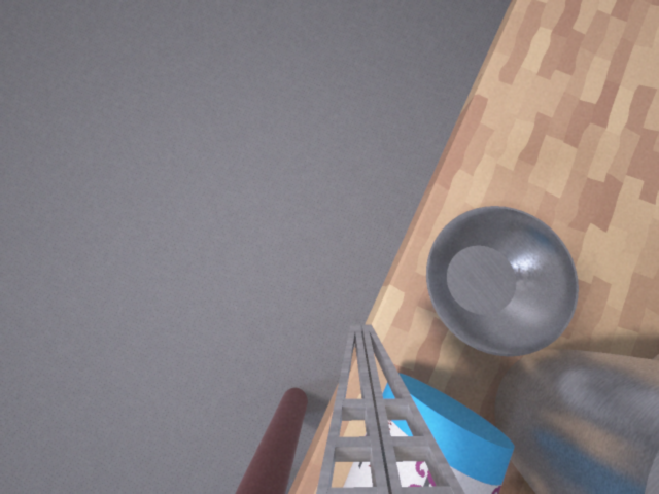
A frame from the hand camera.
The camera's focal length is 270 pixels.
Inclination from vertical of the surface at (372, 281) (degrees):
90
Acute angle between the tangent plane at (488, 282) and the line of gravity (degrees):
90
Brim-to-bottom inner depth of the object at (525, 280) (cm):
2
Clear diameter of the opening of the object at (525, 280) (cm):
8
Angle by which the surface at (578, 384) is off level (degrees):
86
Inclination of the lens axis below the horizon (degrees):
81
